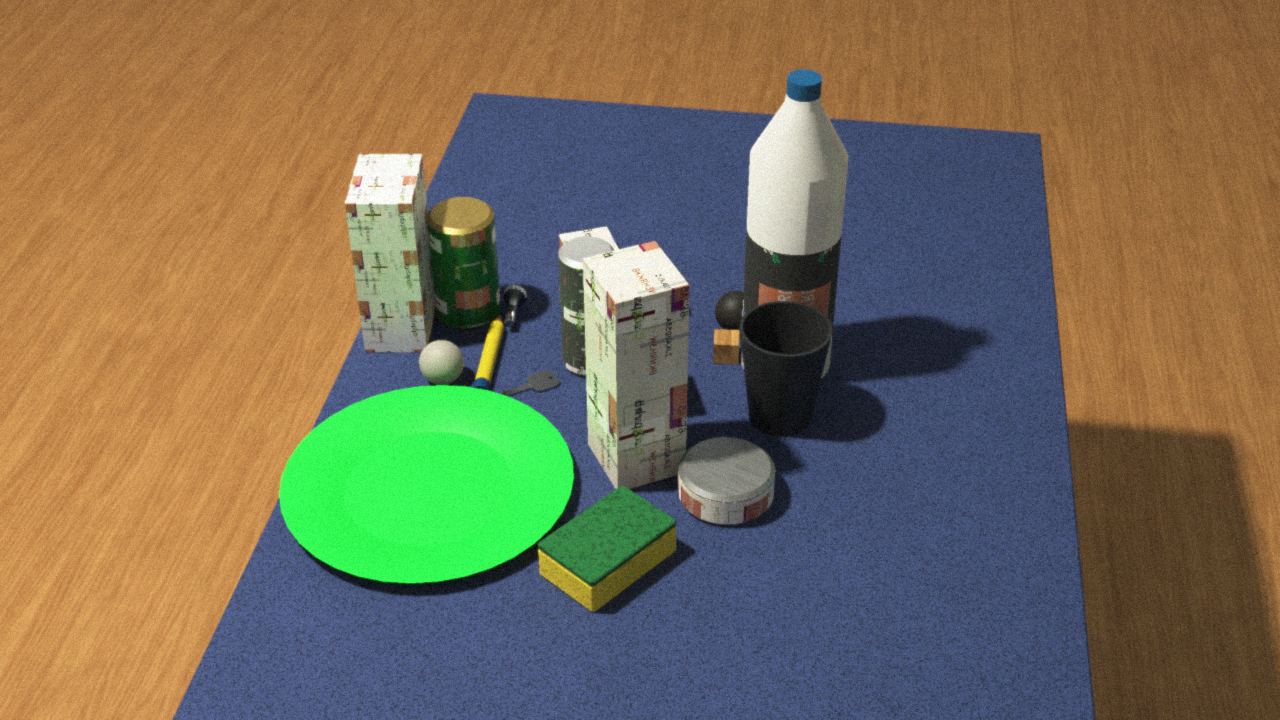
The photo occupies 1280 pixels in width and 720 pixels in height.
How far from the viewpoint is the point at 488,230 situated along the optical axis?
5.106ft

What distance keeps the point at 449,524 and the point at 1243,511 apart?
142.2cm

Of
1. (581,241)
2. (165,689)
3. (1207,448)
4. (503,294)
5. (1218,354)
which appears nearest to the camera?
(581,241)

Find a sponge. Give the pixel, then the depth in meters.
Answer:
(607, 547), 1.319 meters

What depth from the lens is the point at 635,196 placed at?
5.954 ft

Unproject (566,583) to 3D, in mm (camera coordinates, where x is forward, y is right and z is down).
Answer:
(1317, -61, 184)

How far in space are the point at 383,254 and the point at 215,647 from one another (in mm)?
415

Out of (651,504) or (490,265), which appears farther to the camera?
(490,265)

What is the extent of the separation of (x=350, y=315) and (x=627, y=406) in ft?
4.747

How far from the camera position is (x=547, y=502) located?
139.6cm

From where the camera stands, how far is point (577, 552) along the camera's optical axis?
4.312 ft

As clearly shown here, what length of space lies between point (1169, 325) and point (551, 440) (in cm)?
158.5

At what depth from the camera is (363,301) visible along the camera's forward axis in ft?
5.075

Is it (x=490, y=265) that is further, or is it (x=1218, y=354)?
(x=1218, y=354)

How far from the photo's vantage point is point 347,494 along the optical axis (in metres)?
1.417

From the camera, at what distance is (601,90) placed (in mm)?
3354

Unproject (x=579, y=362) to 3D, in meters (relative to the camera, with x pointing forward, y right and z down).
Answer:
(1.542, -0.058, 0.002)

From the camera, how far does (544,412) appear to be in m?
1.513

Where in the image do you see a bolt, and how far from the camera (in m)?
[513, 301], 1.626 m
